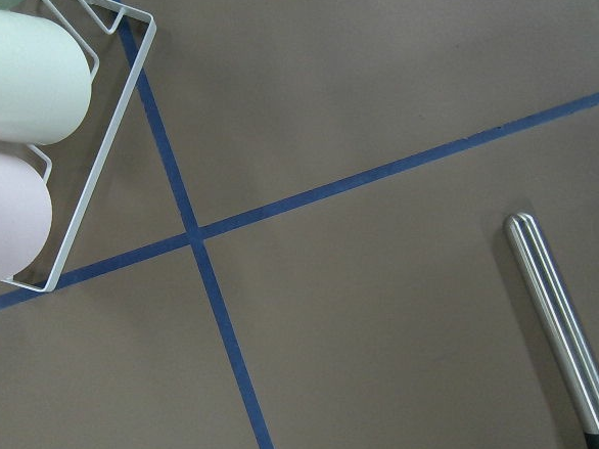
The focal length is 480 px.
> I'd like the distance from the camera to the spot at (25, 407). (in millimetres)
336 millimetres.
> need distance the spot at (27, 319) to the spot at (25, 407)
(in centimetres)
6.2 centimetres.
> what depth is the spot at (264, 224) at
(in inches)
14.6 inches.
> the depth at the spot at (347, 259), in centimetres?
37.1 centimetres.
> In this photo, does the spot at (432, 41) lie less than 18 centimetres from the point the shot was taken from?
No.
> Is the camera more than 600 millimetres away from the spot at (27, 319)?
No.
